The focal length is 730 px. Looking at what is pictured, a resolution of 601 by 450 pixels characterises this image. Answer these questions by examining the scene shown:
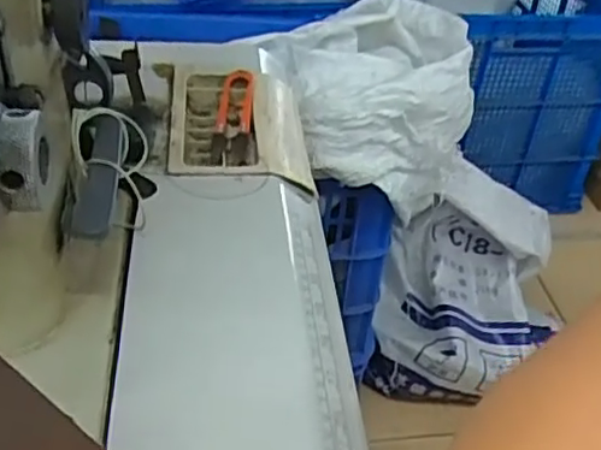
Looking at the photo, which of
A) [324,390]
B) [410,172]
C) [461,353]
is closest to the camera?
[324,390]

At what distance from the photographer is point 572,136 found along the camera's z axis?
151.6 centimetres

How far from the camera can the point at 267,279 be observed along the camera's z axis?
0.43 metres

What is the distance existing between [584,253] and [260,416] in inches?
54.52

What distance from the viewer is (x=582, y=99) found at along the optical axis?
1464 mm

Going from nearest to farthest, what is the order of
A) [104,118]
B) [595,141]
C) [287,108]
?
[104,118] → [287,108] → [595,141]

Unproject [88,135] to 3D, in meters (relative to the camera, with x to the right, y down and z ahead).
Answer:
(-0.130, -0.055, 0.450)

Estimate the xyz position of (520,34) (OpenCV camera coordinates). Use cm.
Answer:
(40.9, -35.4, 135.4)

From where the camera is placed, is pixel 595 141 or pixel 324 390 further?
pixel 595 141

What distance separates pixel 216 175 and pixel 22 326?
0.17 meters

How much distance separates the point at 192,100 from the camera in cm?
57.8

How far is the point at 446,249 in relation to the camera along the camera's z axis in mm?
1226

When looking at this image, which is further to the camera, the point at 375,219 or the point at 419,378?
the point at 419,378

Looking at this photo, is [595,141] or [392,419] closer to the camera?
[392,419]

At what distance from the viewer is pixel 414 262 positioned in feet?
4.06

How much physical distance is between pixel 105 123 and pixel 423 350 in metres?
0.80

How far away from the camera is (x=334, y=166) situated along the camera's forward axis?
704mm

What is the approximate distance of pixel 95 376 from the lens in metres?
0.36

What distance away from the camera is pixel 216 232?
1.468 feet

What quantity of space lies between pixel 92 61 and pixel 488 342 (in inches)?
34.67

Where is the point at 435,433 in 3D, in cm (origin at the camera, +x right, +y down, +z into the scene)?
(21.6, 33.5, 117.1)

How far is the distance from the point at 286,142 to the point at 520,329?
779mm

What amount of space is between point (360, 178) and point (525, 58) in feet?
2.73
